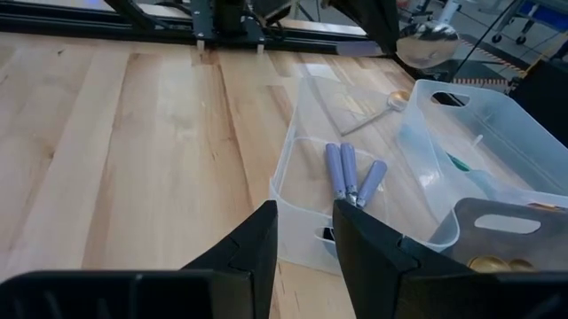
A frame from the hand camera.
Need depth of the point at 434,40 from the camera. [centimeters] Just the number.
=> 21.8
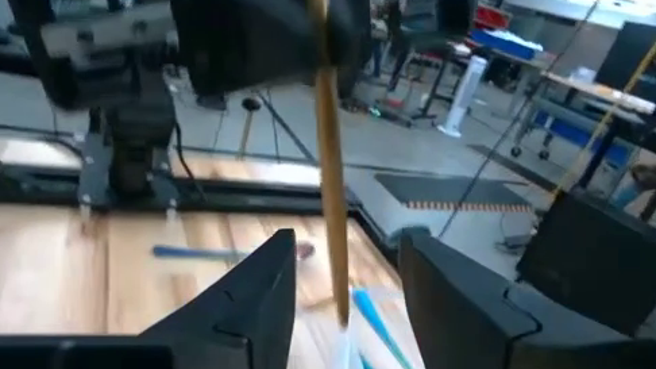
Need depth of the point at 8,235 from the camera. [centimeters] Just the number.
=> 47.1
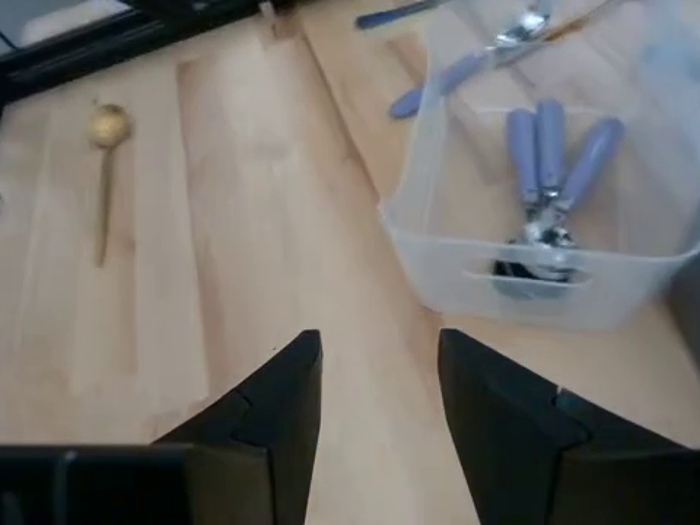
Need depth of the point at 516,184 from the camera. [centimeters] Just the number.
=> 31.7
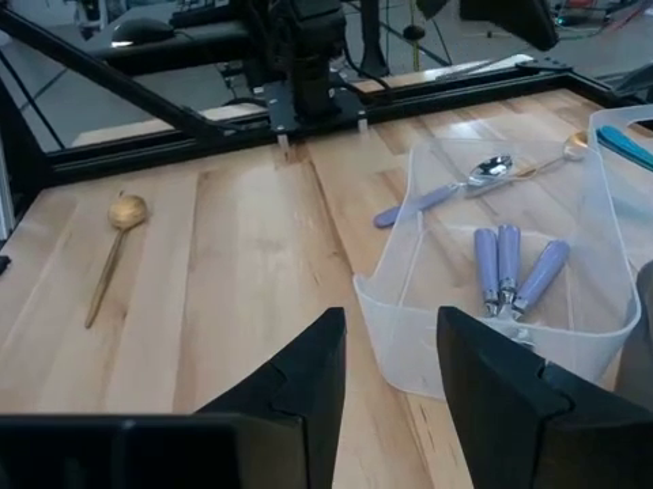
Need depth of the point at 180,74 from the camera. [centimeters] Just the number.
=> 95.7
